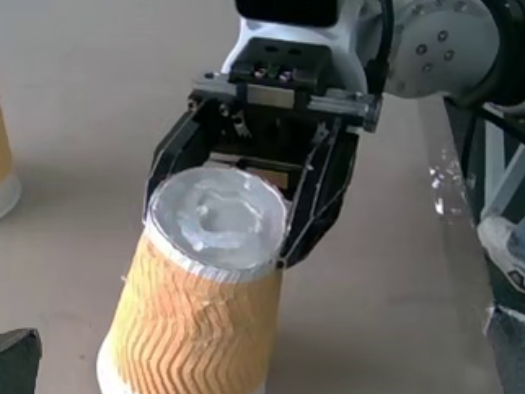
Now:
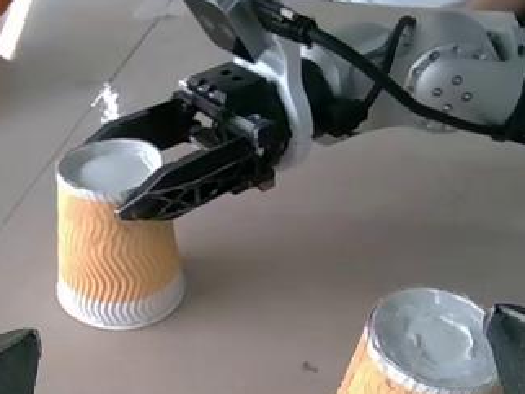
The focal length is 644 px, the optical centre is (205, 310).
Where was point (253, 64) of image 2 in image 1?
moved
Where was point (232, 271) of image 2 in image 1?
[67, 180]
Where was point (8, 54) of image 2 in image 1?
out of view
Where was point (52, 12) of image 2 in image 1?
out of view
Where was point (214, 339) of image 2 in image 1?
[33, 243]
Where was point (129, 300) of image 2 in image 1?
out of view
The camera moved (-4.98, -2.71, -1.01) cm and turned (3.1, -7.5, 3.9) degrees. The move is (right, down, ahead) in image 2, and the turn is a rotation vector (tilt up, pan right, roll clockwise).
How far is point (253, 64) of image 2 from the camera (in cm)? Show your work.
Match in image 1: it moved, so can't triangulate
Estimated depth ≈ 32.7 cm
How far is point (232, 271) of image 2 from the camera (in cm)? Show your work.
Match in image 1: (67, 180)
Lens distortion: small
Without the rotation = (67, 180) rotated by (-3.1, 7.5, -3.9) degrees = (147, 225)
Parallax in x = 147 - 232 = -85 px
Pixels from centre = 147 - 205 = -58 px
Depth = (focal length * move right - pixels from centre * move ahead) / parallax = (644 * (-4.98) - (-58) * (-1.01)) / (-85) = (-3207.12 - 58.58) / (-85) = -3265.7 / (-85) = 38.4 cm
